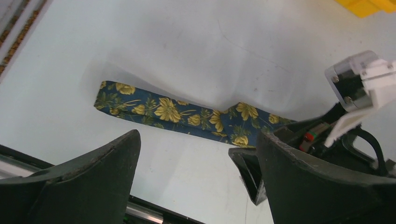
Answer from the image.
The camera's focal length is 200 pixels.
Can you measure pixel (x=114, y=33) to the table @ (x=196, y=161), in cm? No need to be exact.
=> 24 cm
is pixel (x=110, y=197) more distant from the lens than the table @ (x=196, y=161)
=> no
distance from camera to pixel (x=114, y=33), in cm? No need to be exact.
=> 31 cm
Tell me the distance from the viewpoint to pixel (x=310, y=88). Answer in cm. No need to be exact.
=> 39 cm
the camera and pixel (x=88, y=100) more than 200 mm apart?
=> yes
